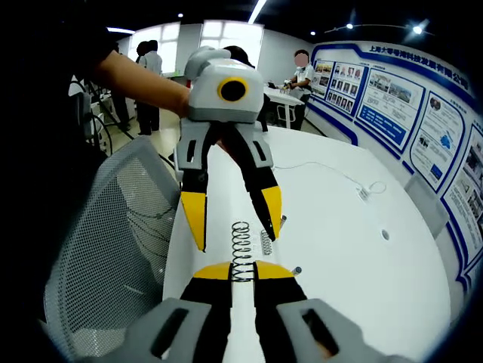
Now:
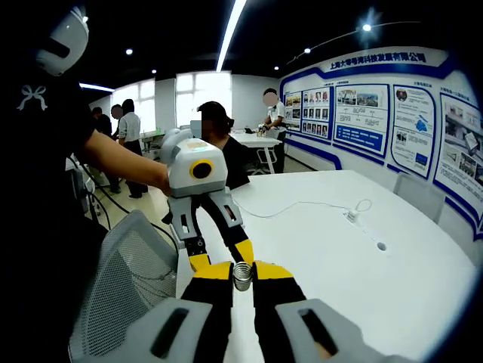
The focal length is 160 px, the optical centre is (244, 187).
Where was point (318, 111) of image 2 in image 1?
[347, 85]
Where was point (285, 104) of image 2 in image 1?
[315, 69]
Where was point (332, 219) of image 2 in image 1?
[345, 190]
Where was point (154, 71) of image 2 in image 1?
[180, 15]
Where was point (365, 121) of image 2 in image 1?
[392, 111]
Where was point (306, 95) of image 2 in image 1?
[338, 67]
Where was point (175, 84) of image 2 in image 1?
[201, 29]
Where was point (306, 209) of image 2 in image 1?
[321, 171]
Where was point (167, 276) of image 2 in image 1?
[165, 215]
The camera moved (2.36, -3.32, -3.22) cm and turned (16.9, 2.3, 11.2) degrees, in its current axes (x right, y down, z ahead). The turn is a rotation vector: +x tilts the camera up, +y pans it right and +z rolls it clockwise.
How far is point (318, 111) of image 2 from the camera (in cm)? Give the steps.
Match in image 1: (347, 85)
Lens distortion: too large to triangulate
Depth: about 281.6 cm
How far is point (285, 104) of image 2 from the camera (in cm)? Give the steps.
Match in image 1: (315, 69)
Lens distortion: too large to triangulate
Depth: about 407.0 cm
